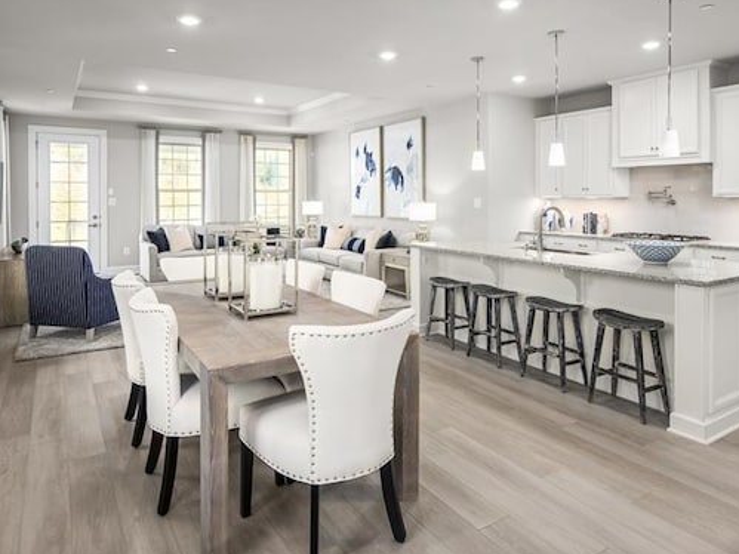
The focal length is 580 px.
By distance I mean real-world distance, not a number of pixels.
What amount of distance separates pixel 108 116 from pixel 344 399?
28.3 feet

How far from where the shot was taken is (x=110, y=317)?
18.1 ft

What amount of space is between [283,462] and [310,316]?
850 millimetres

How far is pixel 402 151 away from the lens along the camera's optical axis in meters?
8.47

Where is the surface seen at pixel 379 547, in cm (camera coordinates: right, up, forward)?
(4, -102, 218)

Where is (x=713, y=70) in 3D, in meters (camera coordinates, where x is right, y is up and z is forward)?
(3.20, 1.92, 5.44)

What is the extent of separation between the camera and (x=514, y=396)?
3907 millimetres

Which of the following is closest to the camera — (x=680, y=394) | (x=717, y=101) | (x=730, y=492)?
(x=730, y=492)

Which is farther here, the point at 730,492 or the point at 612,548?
the point at 730,492

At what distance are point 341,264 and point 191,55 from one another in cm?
395

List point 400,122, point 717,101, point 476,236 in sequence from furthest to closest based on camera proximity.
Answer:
1. point 400,122
2. point 476,236
3. point 717,101

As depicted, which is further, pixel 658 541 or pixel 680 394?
pixel 680 394

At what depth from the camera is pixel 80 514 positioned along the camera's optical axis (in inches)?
94.5

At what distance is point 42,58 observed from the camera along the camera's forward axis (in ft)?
17.8

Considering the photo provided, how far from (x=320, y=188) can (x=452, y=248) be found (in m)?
6.46

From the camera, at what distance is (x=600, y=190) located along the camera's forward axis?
6572 mm

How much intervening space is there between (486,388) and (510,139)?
3.97 m

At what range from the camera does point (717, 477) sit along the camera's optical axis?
2735 mm

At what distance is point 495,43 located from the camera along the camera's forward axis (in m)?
4.79

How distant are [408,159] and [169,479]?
21.7 ft

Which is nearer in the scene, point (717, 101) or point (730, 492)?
point (730, 492)

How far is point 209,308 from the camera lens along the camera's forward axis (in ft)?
9.53

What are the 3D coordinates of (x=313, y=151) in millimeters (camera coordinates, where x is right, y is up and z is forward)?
(-1096, 2434, 11321)
